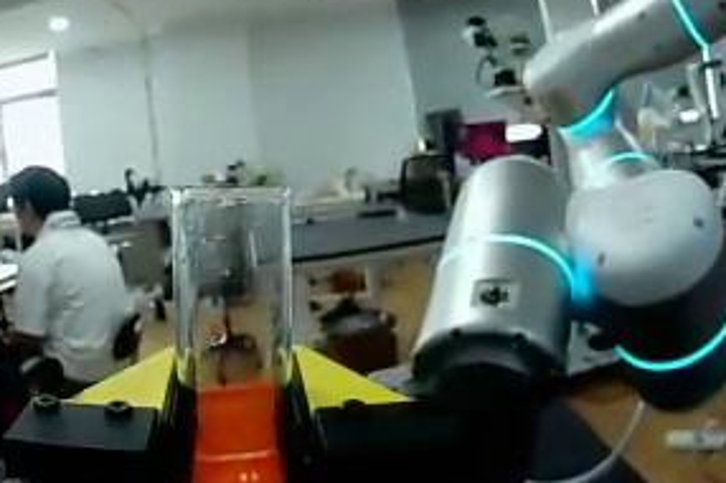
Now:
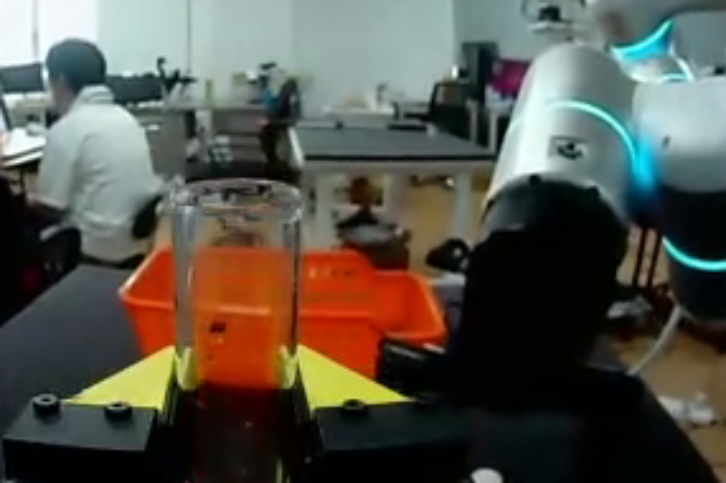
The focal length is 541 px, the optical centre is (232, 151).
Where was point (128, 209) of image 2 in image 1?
[106, 331]
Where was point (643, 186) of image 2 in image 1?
[583, 303]
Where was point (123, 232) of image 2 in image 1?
[104, 354]
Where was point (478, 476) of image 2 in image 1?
out of view
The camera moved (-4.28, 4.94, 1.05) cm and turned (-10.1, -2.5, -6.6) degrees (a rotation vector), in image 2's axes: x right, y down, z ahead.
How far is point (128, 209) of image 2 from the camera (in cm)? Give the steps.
Match in image 1: (106, 331)
Lens distortion: too large to triangulate
Depth ≈ 179.4 cm
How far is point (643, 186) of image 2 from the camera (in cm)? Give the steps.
Match in image 1: (583, 303)
Lens distortion: too large to triangulate
Depth ≈ 27.5 cm
